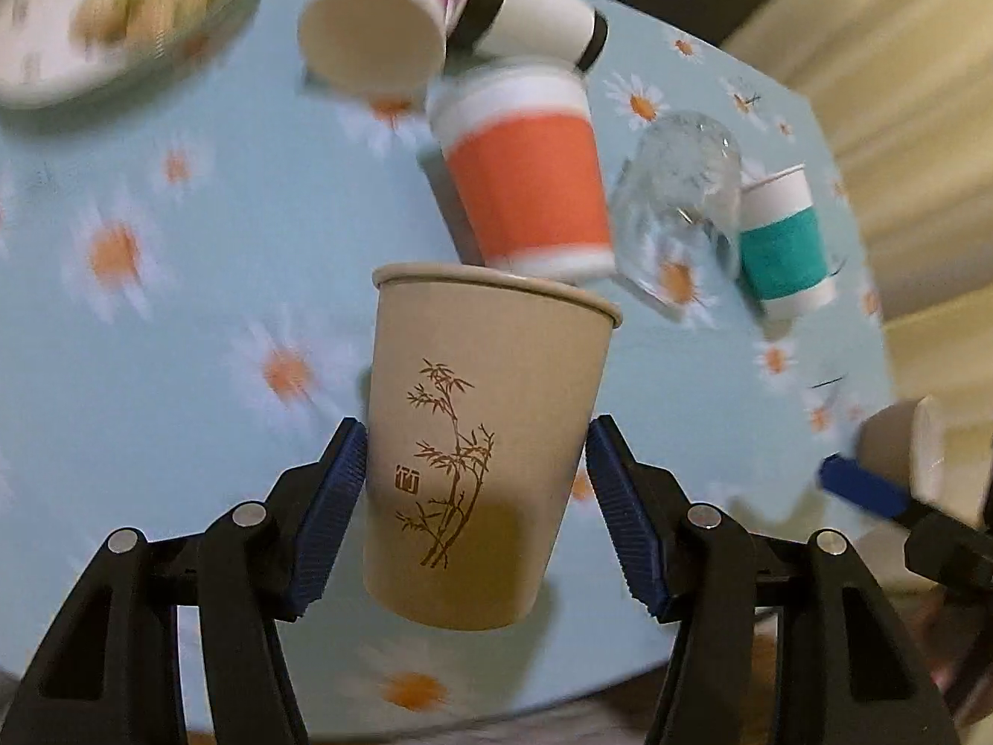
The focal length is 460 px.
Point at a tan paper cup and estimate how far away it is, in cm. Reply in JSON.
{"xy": [487, 363], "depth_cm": 9.6}
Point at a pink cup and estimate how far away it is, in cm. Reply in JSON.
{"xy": [372, 33], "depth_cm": 18.6}
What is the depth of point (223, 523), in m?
0.069
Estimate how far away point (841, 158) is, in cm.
77.3
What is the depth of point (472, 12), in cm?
20.4
